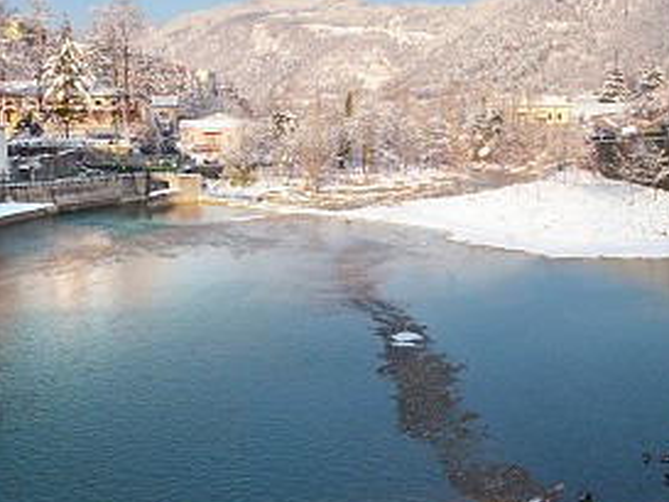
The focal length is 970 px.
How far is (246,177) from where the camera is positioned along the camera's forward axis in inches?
2817

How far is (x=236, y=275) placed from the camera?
37382mm

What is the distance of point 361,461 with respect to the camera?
674 inches

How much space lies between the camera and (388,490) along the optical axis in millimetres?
15757

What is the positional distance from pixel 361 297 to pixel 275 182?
137 ft

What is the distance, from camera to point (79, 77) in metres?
81.6

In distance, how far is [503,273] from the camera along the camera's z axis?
34972 mm

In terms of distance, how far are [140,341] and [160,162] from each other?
51.0m

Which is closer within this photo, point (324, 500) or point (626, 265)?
point (324, 500)

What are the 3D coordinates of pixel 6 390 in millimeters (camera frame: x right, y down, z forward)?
(-6897, 3093, 23548)

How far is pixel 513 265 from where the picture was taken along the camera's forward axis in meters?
36.5

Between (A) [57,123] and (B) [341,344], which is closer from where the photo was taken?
(B) [341,344]

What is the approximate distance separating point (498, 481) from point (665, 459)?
2955mm

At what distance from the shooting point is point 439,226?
4903 cm

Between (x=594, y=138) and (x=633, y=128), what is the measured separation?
160 inches

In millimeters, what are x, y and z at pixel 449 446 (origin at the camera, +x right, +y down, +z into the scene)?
(2170, 3553, 17510)

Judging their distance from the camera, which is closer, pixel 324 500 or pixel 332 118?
pixel 324 500

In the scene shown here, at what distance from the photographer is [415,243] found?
43959mm

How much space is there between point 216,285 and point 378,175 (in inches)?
1674

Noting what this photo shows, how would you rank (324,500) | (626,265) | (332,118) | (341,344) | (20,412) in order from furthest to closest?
(332,118)
(626,265)
(341,344)
(20,412)
(324,500)

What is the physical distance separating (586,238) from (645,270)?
822cm

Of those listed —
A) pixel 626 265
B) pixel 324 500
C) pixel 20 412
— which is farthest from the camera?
pixel 626 265

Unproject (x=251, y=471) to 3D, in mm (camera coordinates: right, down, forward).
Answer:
(-1241, 3724, 17057)
